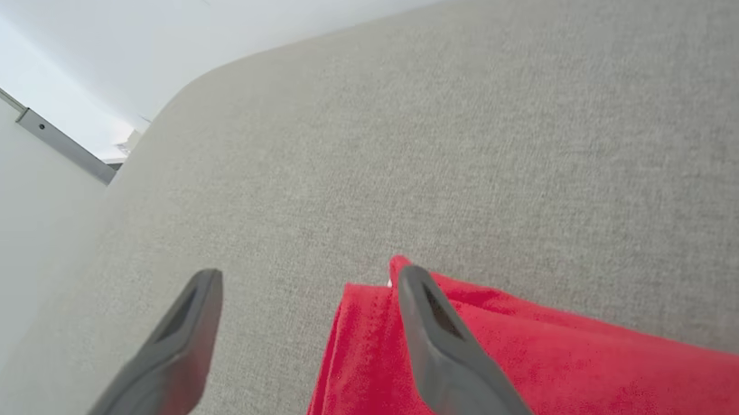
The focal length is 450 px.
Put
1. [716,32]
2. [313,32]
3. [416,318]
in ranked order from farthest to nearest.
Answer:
1. [313,32]
2. [716,32]
3. [416,318]

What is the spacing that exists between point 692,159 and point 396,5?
0.449 metres

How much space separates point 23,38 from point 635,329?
3.770 feet

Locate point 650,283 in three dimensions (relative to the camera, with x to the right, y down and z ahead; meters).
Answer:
(0.097, 0.027, 0.160)

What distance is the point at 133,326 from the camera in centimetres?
30.7

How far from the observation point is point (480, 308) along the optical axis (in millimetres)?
164

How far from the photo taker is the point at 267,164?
33.2cm

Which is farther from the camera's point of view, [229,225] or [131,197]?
[131,197]

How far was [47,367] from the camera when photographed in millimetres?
359

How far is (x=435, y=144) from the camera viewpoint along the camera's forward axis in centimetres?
25.3

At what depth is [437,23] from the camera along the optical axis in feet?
1.147

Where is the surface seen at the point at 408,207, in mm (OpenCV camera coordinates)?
(20, 0, 235)

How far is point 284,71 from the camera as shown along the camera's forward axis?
1.412ft

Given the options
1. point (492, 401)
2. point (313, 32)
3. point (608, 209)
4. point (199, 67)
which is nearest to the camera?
point (492, 401)

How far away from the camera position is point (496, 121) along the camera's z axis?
24.3 cm

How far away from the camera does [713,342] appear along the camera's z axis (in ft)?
0.462

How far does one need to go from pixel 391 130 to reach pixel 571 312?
15.7 centimetres

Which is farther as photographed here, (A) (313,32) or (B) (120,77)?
(B) (120,77)

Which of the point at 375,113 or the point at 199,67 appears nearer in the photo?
the point at 375,113

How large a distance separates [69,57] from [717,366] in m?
1.072

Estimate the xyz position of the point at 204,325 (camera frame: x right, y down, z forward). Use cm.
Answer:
(-3.5, 2.5, 8.9)

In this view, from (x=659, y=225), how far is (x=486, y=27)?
188 millimetres

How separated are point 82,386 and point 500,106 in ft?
1.155
